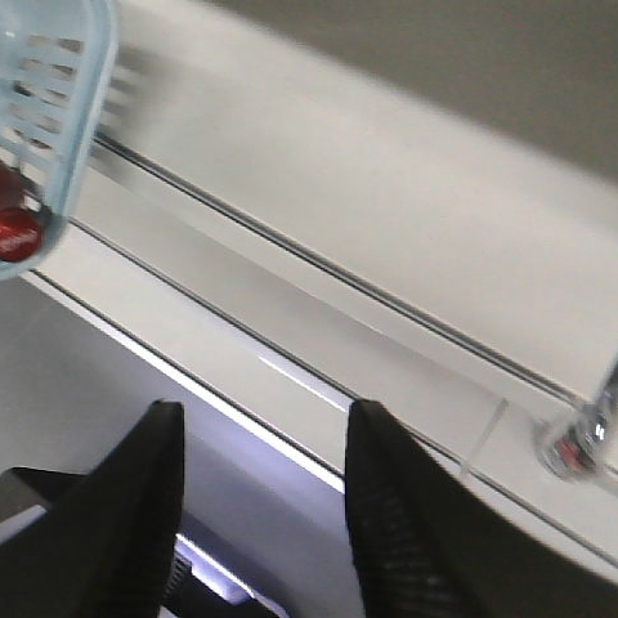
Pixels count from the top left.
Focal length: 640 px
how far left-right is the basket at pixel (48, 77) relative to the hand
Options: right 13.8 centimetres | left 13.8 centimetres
left 13.8 centimetres
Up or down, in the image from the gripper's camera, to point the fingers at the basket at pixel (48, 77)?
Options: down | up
up
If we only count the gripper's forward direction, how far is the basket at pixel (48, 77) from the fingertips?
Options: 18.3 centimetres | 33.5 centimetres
33.5 centimetres
